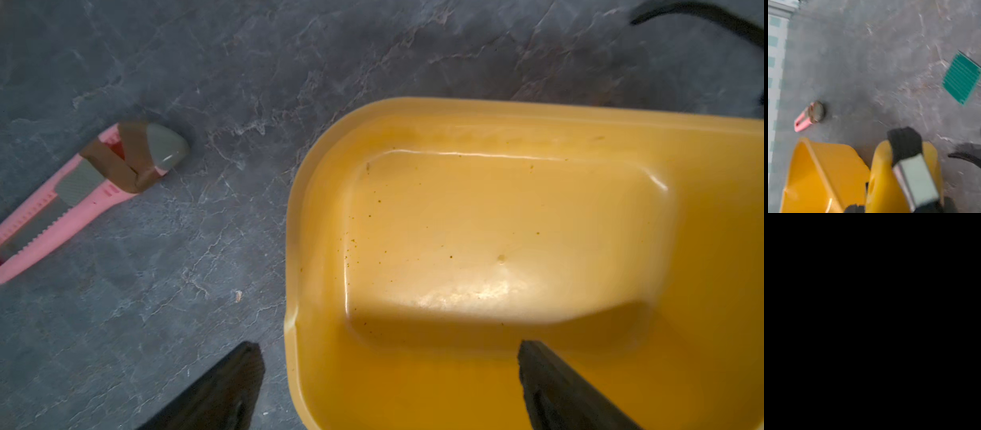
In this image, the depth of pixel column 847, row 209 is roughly 0.09 m.
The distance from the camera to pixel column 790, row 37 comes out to 0.75 m.
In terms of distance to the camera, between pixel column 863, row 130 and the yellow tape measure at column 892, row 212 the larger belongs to pixel column 863, row 130.
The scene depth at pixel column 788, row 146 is 0.63 m.
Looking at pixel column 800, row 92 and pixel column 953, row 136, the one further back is pixel column 800, row 92.
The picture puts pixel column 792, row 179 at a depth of 0.36 m.
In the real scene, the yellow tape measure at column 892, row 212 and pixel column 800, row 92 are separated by 0.55 m, point to point.
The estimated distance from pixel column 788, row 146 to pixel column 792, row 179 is 0.29 m.
